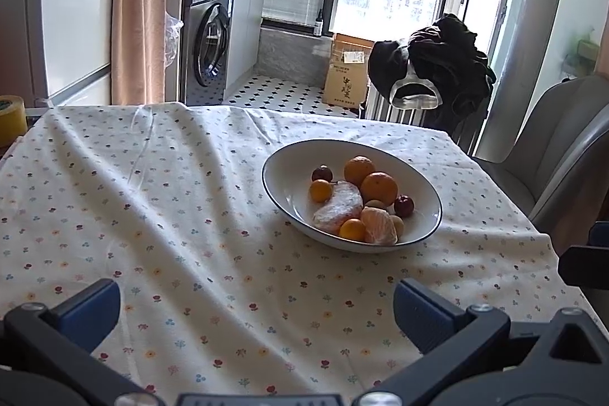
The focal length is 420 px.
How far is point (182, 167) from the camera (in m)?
0.520
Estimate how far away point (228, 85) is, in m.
2.559
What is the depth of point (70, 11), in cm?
100.5
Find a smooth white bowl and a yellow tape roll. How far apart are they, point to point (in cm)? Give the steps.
Smooth white bowl: at (289, 167), depth: about 50.0 cm
Yellow tape roll: at (0, 116), depth: about 50.0 cm
Difference in the image plane: about 40.8 cm
Depth difference = 50.0 - 50.0 = 0.0 cm
Total distance = sqrt(difference in the image plane^2 + depth difference^2) = sqrt(40.8^2 + 0.0^2) = 40.8 cm
